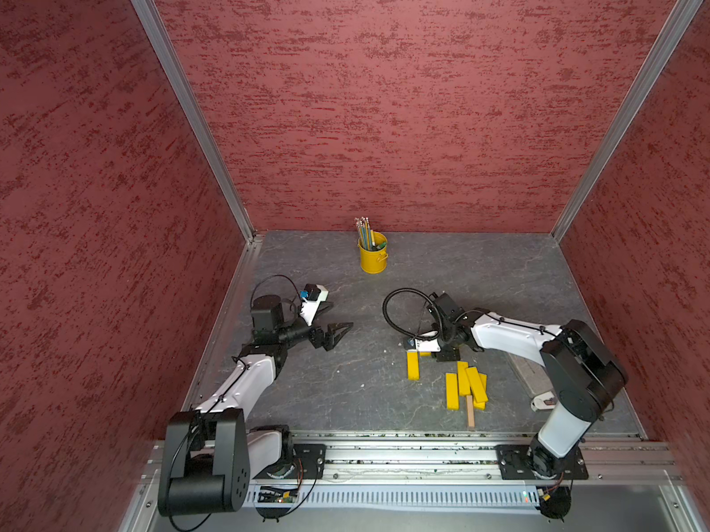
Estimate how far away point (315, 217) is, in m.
1.220
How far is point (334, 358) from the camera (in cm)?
92.1
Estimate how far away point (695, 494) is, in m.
0.711
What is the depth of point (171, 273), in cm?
83.1
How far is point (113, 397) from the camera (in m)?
0.656
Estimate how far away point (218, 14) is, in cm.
73.4
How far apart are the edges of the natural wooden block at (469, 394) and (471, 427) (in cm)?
7.5
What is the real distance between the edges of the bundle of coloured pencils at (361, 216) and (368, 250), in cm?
11.4
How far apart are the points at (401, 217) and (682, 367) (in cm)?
88.9
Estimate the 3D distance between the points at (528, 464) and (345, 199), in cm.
93.8
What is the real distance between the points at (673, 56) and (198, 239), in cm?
132.3
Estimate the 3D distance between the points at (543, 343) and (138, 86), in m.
0.982
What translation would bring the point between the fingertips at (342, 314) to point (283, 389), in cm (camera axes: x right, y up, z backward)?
-16.6, -20.9, -3.4
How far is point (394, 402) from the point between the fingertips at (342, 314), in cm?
27.1
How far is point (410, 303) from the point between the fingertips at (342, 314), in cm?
28.2
